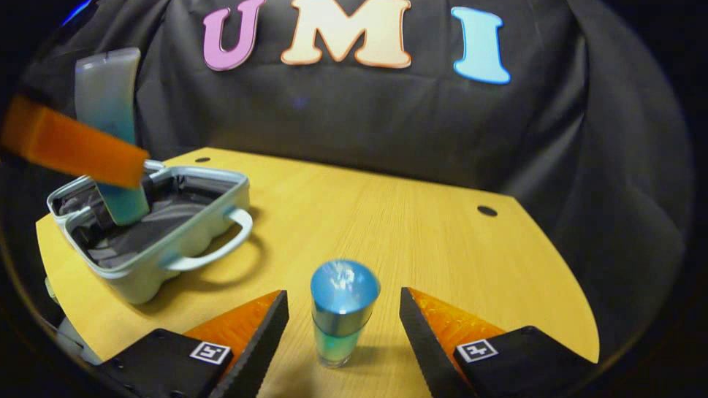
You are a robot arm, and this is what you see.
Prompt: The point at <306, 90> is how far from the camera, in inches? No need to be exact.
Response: 24 in

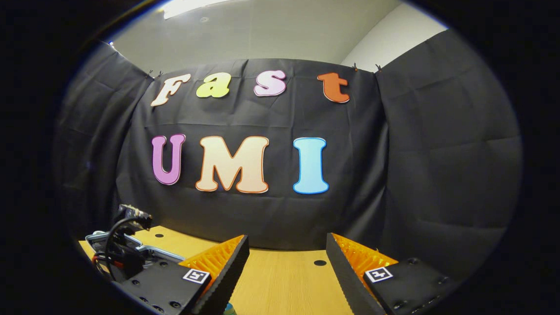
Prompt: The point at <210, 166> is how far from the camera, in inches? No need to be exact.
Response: 30 in

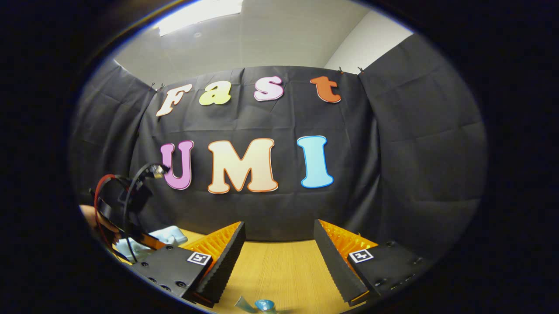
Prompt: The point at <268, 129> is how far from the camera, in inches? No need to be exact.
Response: 31 in

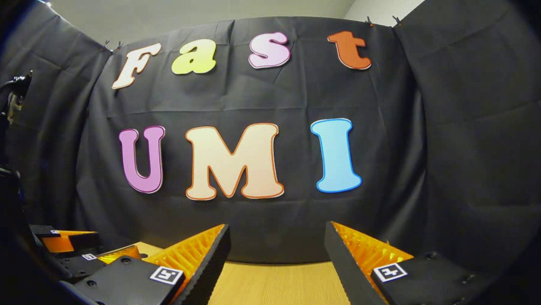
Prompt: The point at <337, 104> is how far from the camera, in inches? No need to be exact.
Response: 30 in

